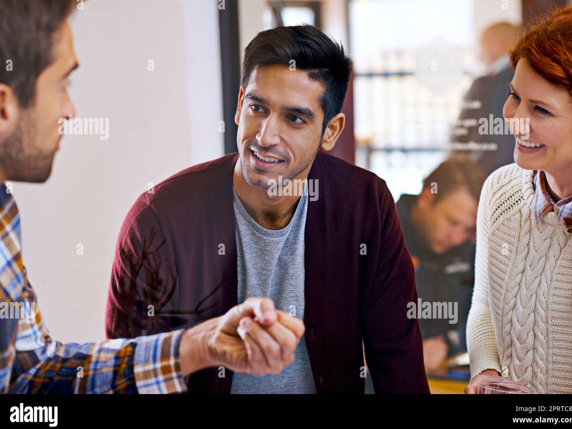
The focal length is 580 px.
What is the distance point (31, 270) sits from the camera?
133cm

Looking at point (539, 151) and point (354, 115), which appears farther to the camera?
point (354, 115)

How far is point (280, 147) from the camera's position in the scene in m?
1.27

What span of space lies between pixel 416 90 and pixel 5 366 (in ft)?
3.86

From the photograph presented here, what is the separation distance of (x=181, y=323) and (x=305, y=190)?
416 millimetres

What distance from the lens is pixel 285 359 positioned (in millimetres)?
1211

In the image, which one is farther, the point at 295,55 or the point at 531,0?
the point at 531,0

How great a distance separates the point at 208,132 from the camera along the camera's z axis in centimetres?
137

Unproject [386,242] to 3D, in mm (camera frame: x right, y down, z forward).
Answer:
(229, 64, 1327)

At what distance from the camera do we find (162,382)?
4.13 feet

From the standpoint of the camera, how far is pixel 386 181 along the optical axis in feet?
4.63

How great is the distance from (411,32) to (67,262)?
1.04 metres

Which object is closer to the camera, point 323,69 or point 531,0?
point 323,69

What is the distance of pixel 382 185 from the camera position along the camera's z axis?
4.50 feet

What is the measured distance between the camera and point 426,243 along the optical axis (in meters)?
1.70

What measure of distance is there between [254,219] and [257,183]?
0.08 metres

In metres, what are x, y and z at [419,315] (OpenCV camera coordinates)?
(0.32, 0.24, 1.39)

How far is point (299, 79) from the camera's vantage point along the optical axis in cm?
124

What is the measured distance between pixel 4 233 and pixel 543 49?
121 centimetres

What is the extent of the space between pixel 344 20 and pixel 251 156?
44 cm

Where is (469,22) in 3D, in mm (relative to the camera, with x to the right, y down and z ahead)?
(487, -510, 1543)
